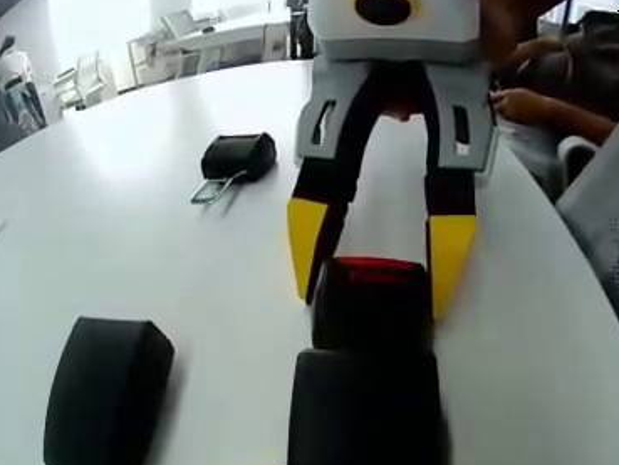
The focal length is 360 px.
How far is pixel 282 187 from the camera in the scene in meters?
0.260

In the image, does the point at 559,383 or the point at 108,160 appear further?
the point at 108,160

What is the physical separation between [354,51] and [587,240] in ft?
0.697

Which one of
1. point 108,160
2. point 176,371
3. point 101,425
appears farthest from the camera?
point 108,160

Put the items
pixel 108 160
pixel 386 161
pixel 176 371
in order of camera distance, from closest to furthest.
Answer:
pixel 176 371
pixel 386 161
pixel 108 160

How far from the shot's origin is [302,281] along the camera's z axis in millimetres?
171

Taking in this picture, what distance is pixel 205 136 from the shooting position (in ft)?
1.178

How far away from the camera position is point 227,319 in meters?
0.172

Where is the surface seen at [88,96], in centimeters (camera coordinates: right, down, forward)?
(-247.5, -164.5, 322.4)

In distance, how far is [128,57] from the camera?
375.4 centimetres

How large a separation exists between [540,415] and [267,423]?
0.120 meters

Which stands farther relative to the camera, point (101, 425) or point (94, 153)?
point (94, 153)

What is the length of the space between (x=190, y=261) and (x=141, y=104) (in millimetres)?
467

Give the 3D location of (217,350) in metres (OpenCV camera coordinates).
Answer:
(-0.045, 0.054, 0.159)

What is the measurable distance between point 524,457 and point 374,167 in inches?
8.88

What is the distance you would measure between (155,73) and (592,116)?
4586 millimetres

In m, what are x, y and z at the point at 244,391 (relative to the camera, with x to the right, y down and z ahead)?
(-0.030, 0.067, 0.141)

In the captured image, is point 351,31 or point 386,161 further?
point 386,161

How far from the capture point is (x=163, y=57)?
380.5 cm

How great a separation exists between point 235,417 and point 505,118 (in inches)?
34.83

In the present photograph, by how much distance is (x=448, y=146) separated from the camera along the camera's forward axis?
6.08 inches

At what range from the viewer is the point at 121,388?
0.118 m

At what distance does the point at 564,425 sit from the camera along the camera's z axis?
0.109m
